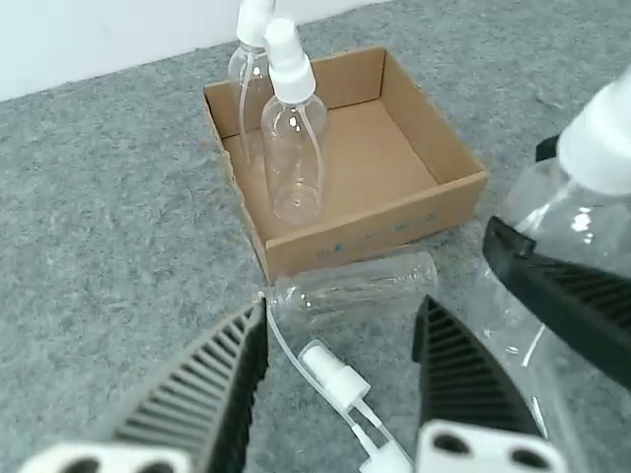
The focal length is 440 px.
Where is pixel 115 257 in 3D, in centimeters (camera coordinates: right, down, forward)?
(-14.0, 1.3, 31.4)

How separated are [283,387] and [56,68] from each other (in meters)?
0.363

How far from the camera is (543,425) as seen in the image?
0.254m

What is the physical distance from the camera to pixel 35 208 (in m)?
0.339

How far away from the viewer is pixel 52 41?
39.4 centimetres

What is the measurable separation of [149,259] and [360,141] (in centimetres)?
19.7

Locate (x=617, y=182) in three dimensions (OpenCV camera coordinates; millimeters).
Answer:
(79, -15, 116)

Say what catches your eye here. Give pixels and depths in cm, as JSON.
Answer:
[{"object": "cardboard box", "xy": [394, 232], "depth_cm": 30.4}, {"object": "uncapped bottle", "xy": [350, 287], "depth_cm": 30.1}]

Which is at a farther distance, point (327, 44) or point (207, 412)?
point (327, 44)

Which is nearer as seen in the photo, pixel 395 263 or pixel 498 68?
pixel 395 263

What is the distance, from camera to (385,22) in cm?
49.1

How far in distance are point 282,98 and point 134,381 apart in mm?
186

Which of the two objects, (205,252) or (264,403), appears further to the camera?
(205,252)

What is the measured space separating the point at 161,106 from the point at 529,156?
329mm

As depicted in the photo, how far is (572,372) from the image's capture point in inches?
10.69

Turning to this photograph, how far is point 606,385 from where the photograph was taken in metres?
0.268

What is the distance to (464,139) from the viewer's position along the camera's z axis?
1.276ft

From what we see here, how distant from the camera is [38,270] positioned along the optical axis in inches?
12.13
